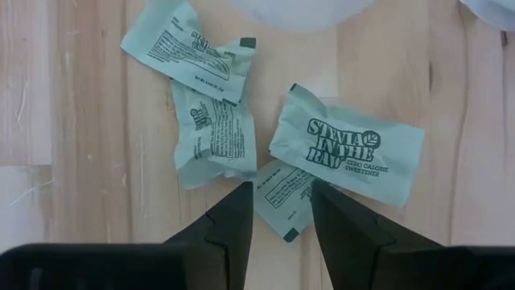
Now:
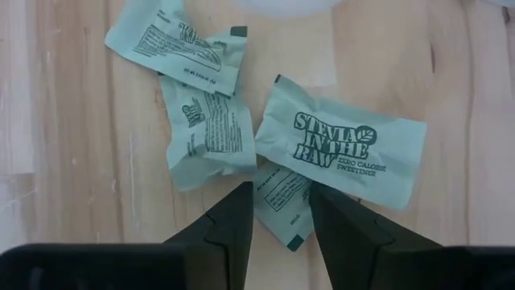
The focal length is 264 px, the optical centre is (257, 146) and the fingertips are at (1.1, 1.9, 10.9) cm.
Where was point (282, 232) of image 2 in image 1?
[280, 226]
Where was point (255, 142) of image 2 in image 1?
[258, 148]
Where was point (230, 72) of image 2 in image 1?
[237, 81]
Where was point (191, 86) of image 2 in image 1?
[200, 92]
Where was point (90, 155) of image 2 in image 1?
[104, 152]
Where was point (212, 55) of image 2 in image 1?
[222, 65]
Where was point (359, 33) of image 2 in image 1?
[362, 48]
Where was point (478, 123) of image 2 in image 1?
[469, 135]
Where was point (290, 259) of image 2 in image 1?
[284, 250]
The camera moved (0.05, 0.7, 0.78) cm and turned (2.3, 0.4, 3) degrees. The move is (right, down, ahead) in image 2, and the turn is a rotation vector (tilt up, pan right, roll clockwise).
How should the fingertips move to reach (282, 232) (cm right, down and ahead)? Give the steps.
In image 1: (280, 226)
Lens distortion: small
Without the rotation = (280, 226) rotated by (-2.3, -0.4, -3) degrees = (283, 236)
Disparity in y = 236 − 232 = 4 px, too small to triangulate
Depth by eye ≈ 11.2 cm
Right of the camera = (x − centre x) × depth ÷ focal length = (282 − 257) × 11.2 ÷ 264 = 1.1 cm
Down from the camera = (y − centre y) × depth ÷ focal length = (232 − 146) × 11.2 ÷ 264 = 3.6 cm
From the fingertips = (right, down, depth) − fingertips = (1.1, 3.6, 11.2) − (1.1, 1.9, 10.9) = (0.0, 1.7, 0.3) cm
Between the fingers? maybe
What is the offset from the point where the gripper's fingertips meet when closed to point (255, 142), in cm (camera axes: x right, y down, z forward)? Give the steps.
In image 1: (258, 148)
Lens distortion: small
Without the rotation = (258, 148) rotated by (-2.3, -0.4, -3) degrees = (257, 159)
Disparity in y = 159 − 142 = 17 px
Pixels from centre = 159 − 146 = 13 px
Depth = (focal length × move down − pixels from centre × move ahead) ÷ disparity = (264 × 0.7 − 13 × 0.78) ÷ 17 = (184.8 − 10.14) ÷ 17 = 174.66 ÷ 17 = 10.3 cm
Right of the camera = (x − centre x) × depth ÷ focal length = (255 − 257) × 10.3 ÷ 264 = -0.1 cm
Down from the camera = (y − centre y) × depth ÷ focal length = (142 − 146) × 10.3 ÷ 264 = -0.2 cm
From the fingertips = (right, down, depth) − fingertips = (-0.1, -0.2, 10.3) − (1.1, 1.9, 10.9) = (-1.2, -2.1, -0.6) cm
Between the fingers? no
